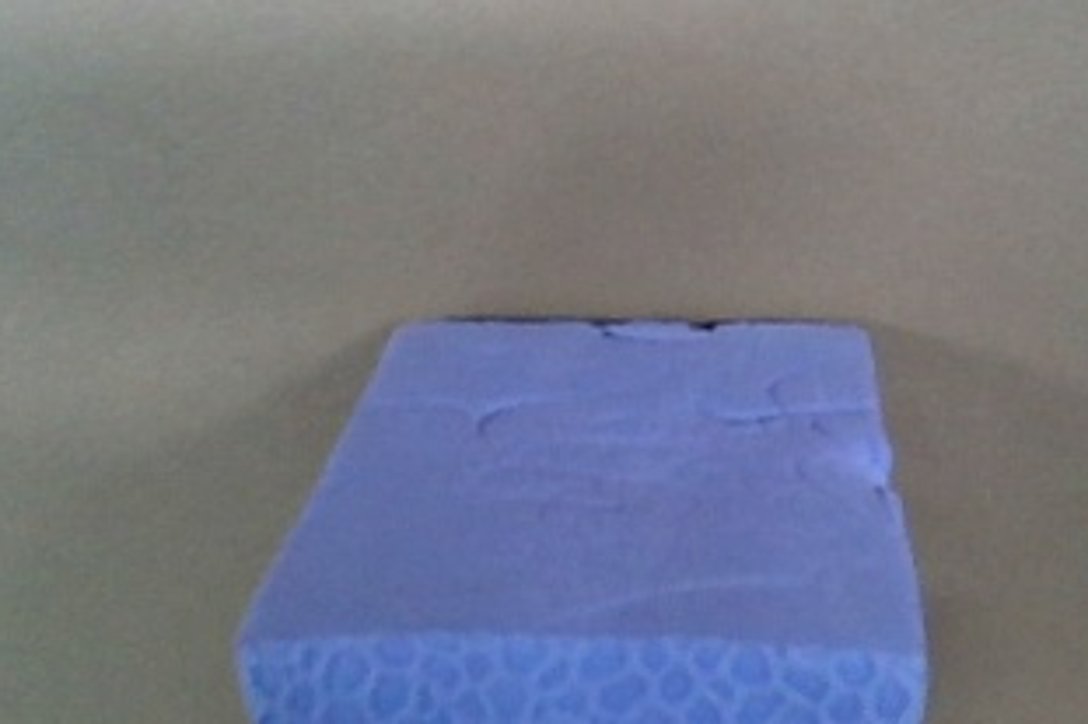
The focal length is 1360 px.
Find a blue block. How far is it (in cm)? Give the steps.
Pixel: (585, 676)
Edge pixels: (250, 704), (921, 704)
Size in the image = 921 - 250 = 671 px
True size ≈ 5.8 cm
Distance = focal length × true size / size in the image = 1360 × 5.8 / 671 = 11.8 cm
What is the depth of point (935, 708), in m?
0.18
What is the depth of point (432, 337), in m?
0.16
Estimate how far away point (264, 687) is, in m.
0.12
